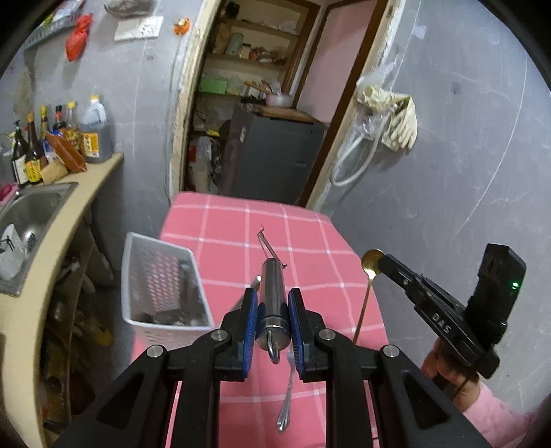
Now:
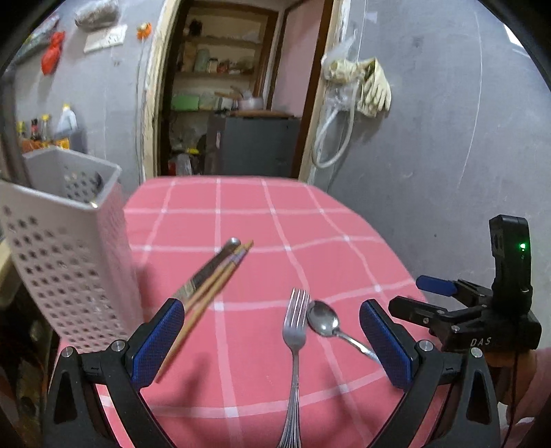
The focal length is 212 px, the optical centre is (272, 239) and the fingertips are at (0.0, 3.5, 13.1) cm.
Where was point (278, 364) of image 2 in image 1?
[282, 374]
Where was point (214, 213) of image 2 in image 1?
[243, 247]
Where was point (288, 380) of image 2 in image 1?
[286, 383]
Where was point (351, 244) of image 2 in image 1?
[344, 291]
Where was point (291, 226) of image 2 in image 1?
[303, 266]
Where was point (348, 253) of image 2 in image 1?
[340, 299]
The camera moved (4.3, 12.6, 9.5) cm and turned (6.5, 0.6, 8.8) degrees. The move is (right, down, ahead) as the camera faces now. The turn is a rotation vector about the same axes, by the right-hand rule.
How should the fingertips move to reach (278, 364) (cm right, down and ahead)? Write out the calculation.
Match in image 1: (282, 374)
Lens distortion: too large to triangulate
Depth by eye ≈ 16.4 cm
Right of the camera ≈ 0.5 cm
Down from the camera ≈ 11.0 cm
From the fingertips = (right, down, depth) - fingertips = (0.5, 11.0, 16.4) - (0.0, 3.5, 13.1) = (0.5, 7.5, 3.3) cm
Between the fingers? no
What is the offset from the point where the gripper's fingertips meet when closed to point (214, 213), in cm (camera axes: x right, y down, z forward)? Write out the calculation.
Match in image 1: (243, 247)
Lens distortion: small
With the camera's turn undone = (243, 247) rotated by (-6.5, -0.6, -8.8) degrees = (244, 276)
Shift in y = 276 - 213 = 63 px
Pixels from centre = 276 - 239 = 37 px
Depth = (focal length × move down - pixels from centre × move ahead) / shift = (212 × 12.6 - 37 × 9.5) / 63 = (2671.2 - 351.5) / 63 = 2319.7 / 63 = 36.8 cm
Right of the camera ≈ -10.4 cm
Down from the camera ≈ -4.7 cm
From the fingertips = (right, down, depth) - fingertips = (-10.4, -4.7, 36.8) - (0.0, 3.5, 13.1) = (-10.4, -8.2, 23.7) cm
Between the fingers? no
